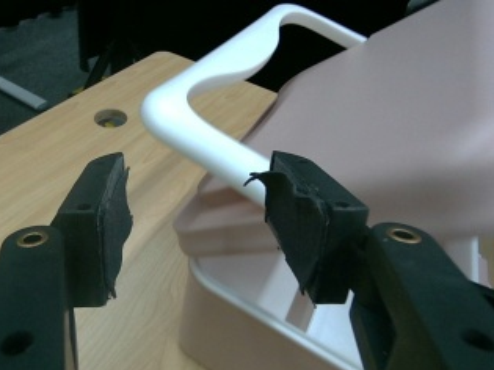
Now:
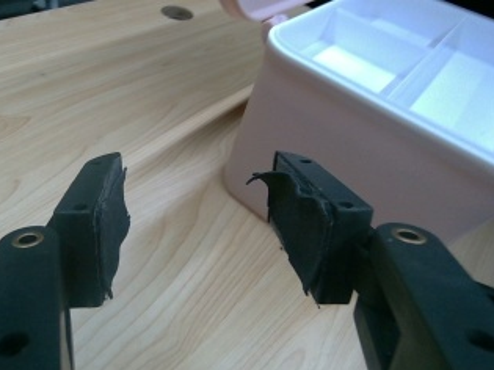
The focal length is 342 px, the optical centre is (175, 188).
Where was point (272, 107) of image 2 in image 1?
[205, 313]
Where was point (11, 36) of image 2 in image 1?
out of view
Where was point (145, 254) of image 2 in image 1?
out of view
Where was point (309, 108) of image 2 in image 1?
[240, 324]
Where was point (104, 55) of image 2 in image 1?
[41, 197]
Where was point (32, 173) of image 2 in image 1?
out of view
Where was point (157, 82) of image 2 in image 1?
hidden
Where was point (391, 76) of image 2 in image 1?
hidden
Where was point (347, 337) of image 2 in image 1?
out of view
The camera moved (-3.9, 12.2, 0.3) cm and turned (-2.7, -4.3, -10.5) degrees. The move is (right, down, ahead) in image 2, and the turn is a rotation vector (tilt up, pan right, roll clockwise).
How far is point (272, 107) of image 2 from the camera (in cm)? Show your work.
Match in image 1: (205, 313)
Lens distortion: small
Without the rotation = (205, 313) rotated by (2.7, 4.3, 10.5) degrees = (209, 302)
Parallax in y = 302 - 107 = 195 px
Pixels from centre = 302 - 188 = 114 px
Depth = (focal length * move down - pixels from centre * move ahead) / parallax = (342 * 12.2 - 114 * 0.3) / 195 = (4172.4 - 34.2) / 195 = 4138.2 / 195 = 21.2 cm
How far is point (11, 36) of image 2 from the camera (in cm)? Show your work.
Match in image 1: out of view, so can't triangulate
Estimated depth ≈ 39.6 cm
